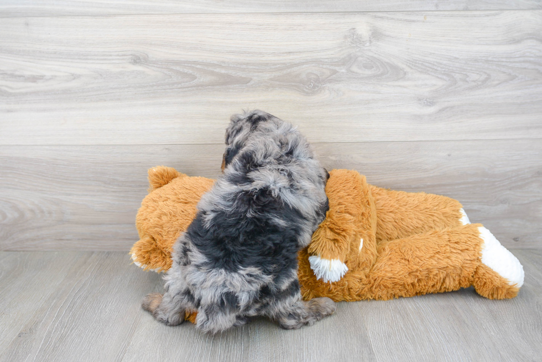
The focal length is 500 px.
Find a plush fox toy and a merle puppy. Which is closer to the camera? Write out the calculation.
Plush fox toy: at (354, 241), depth ~ 67.9 cm
Merle puppy: at (249, 233), depth ~ 59.5 cm
Depths: 59.5 < 67.9
Answer: merle puppy
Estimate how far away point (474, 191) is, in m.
0.831
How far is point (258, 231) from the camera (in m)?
0.598
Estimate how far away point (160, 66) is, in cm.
77.7
